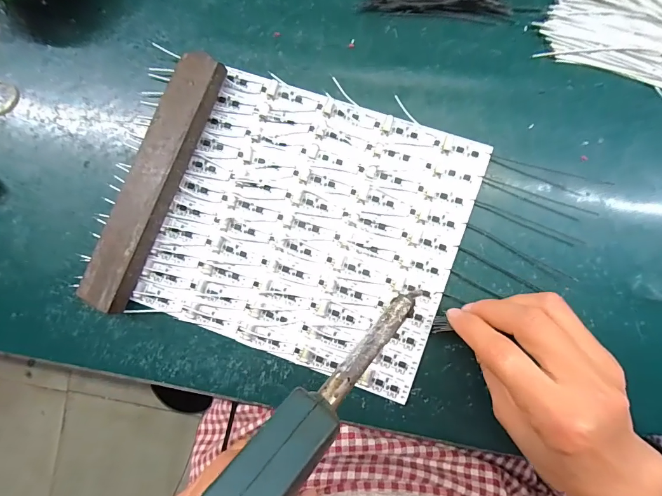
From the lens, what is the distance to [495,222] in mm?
265

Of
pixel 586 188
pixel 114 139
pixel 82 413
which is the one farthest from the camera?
pixel 82 413

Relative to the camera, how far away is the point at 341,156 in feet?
0.904

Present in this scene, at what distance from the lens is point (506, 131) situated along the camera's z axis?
269 millimetres

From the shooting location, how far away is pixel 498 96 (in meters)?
0.270

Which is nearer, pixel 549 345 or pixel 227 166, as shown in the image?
pixel 549 345

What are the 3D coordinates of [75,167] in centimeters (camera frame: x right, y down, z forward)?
(-20.4, -6.4, 29.0)

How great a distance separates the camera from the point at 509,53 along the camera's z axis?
0.271 meters

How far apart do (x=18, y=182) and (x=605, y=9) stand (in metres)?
0.459

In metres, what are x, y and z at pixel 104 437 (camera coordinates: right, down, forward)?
(-0.668, 0.559, 1.076)

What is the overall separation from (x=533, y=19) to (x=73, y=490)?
146.4cm

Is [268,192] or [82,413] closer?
[268,192]

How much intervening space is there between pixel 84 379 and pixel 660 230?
128.3 cm

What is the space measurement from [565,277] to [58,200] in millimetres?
390

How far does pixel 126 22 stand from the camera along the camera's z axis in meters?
0.292

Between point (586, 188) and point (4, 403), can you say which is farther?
point (4, 403)

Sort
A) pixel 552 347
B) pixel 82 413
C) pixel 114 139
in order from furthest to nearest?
pixel 82 413 > pixel 114 139 > pixel 552 347

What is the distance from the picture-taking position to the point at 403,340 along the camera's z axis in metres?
0.265

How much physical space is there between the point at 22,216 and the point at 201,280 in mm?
160

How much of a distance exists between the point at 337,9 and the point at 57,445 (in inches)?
51.98

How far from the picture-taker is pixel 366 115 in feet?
0.900

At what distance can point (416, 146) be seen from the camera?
27.0 cm

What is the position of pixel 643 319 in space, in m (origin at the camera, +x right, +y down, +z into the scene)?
(0.217, 0.050, 0.254)
